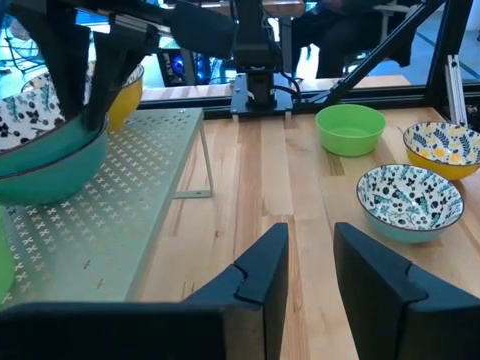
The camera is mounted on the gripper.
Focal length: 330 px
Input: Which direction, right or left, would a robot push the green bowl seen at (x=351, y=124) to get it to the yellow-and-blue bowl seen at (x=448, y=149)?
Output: Right
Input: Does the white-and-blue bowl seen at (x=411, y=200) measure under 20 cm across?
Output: Yes
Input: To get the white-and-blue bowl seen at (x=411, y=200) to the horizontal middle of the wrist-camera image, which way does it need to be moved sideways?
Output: Left
